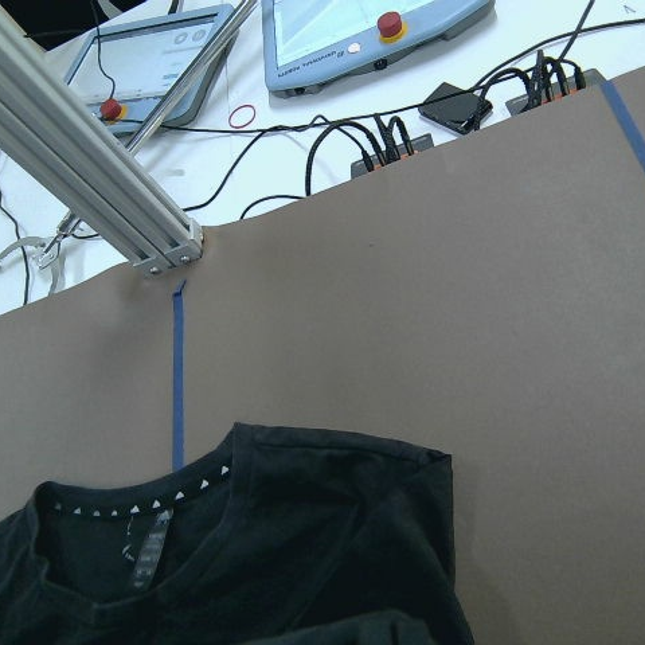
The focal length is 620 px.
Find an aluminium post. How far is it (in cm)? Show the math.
Pixel: (69, 161)
Edge pixels: (20, 166), (77, 101)
Size in the image = √((77 - 20)² + (166 - 101)²) = 86 px
True size ≈ 6.6 cm
Depth = focal length · true size / size in the image = 620 · 6.6 / 86 = 47.6 cm
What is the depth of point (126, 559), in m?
0.452
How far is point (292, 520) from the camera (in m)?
0.426
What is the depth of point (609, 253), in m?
0.435
